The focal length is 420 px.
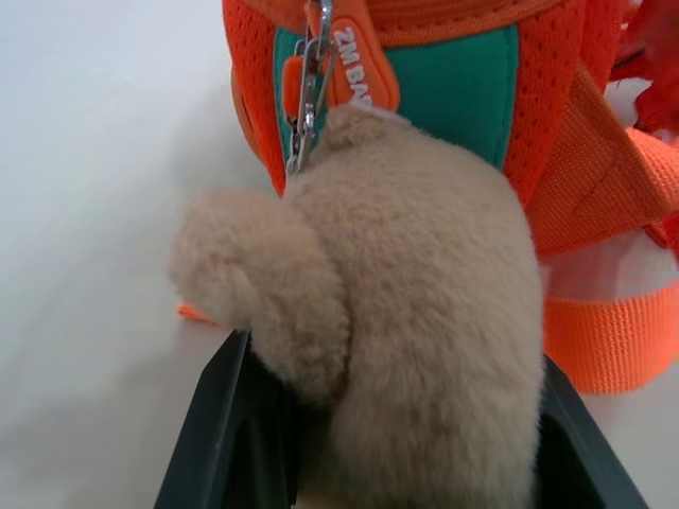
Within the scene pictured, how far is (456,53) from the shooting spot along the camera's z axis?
3.16 inches

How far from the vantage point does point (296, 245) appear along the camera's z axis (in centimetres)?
6.2

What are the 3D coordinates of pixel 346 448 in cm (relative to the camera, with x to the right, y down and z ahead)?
(0.1, 2.8, 6.1)

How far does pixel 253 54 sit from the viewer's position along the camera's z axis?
4.10 inches

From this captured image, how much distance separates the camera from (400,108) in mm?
86

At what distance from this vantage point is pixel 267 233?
0.201 feet

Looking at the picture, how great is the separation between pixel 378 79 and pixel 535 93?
3.3cm

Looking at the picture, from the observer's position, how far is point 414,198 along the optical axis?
2.55 inches

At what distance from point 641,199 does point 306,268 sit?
8.3cm

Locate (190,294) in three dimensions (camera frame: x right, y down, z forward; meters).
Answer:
(-0.023, 0.006, 0.064)

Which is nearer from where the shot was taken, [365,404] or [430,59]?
[365,404]

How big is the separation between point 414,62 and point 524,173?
0.036 metres

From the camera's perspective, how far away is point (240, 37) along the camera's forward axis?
0.105 metres

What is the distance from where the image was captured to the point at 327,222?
0.065 metres

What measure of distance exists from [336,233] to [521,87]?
52mm

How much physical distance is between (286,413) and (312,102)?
0.058 m

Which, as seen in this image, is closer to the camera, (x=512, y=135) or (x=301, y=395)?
(x=301, y=395)

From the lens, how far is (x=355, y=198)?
67 mm

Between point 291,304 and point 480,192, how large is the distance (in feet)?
0.118

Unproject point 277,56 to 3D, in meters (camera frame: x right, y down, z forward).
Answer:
(-0.014, -0.046, 0.095)

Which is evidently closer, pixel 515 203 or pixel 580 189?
pixel 515 203
